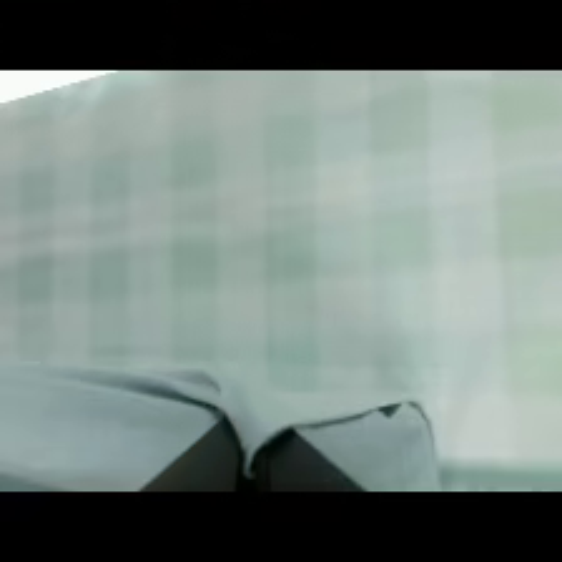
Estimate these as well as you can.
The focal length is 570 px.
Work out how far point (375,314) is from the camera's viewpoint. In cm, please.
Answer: 40.3 cm
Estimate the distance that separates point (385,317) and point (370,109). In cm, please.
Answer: 15.3 cm
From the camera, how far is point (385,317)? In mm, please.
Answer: 400 mm
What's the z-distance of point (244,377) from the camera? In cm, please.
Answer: 43.7 cm
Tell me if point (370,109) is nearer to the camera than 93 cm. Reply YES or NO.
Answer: YES
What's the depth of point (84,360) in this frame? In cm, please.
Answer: 49.6 cm
